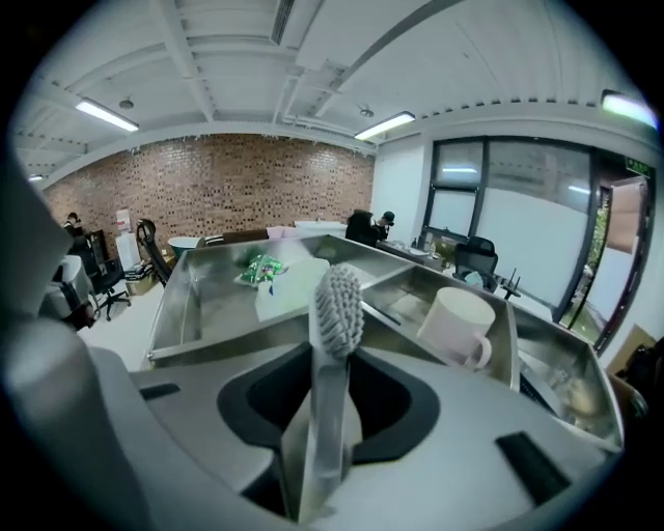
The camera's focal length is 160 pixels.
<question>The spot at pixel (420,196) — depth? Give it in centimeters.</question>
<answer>The spot at pixel (420,196) sits about 245.3 centimeters away.</answer>
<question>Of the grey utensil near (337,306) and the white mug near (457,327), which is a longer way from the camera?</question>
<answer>The white mug lies farther out.</answer>
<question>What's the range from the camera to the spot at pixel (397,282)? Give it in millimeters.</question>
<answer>The depth is 296 millimeters.</answer>
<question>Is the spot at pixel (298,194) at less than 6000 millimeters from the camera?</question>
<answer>yes</answer>
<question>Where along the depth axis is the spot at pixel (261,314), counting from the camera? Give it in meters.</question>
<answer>About 0.199 meters from the camera.</answer>
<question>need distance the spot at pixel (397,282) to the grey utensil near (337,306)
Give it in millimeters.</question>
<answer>Estimated: 241 millimeters.</answer>
